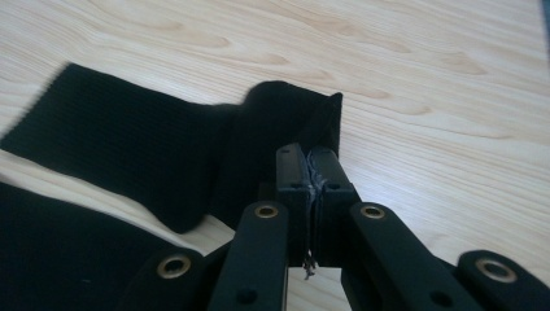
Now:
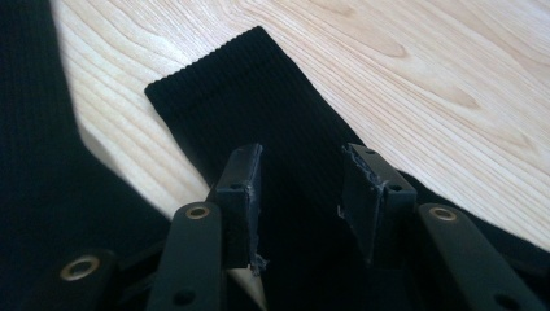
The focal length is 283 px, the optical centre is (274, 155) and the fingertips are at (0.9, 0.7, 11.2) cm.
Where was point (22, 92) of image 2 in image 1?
out of view
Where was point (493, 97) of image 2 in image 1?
[297, 52]
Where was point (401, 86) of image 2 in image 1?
[228, 64]
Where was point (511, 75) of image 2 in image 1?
[307, 35]
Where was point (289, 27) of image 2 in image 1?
[135, 49]
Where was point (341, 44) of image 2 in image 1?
[177, 49]
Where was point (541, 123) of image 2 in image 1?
[332, 59]
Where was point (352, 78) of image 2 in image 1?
[190, 69]
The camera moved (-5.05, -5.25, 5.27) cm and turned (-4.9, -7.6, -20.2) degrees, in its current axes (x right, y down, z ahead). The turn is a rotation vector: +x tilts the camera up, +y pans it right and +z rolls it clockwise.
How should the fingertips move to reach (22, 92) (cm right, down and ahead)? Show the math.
Match in image 1: out of view, so can't triangulate
Estimated depth ≈ 12.9 cm
Right of the camera = (x - centre x) × depth / focal length = (22 - 274) × 12.9 / 283 = -11.5 cm
Down from the camera = (y - centre y) × depth / focal length = (92 - 155) × 12.9 / 283 = -2.9 cm
From the fingertips = (right, down, depth) - fingertips = (-11.5, -2.9, 12.9) - (0.9, 0.7, 11.2) = (-12.4, -3.6, 1.7) cm
Between the fingers? no
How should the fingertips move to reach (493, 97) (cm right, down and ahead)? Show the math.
Match in image 1: (297, 52)
Lens distortion: small
Corrected for the turn = (297, 52) rotated by (4.9, 7.6, 20.2) degrees = (377, 43)
Shift in x = 377 - 493 = -116 px
Pixels from centre = 377 - 274 = 103 px
Depth = (focal length × move right - pixels from centre × move ahead) / shift = (283 × (-5.05) - 103 × 5.27) / (-116) = (-1429.15 - 542.81) / (-116) = -1971.96 / (-116) = 17.0 cm
Right of the camera = (x - centre x) × depth / focal length = (493 - 274) × 17.0 / 283 = 13.2 cm
Down from the camera = (y - centre y) × depth / focal length = (97 - 155) × 17.0 / 283 = -3.5 cm
From the fingertips = (right, down, depth) - fingertips = (13.2, -3.5, 17.0) - (0.9, 0.7, 11.2) = (12.3, -4.2, 5.8) cm
Between the fingers? no
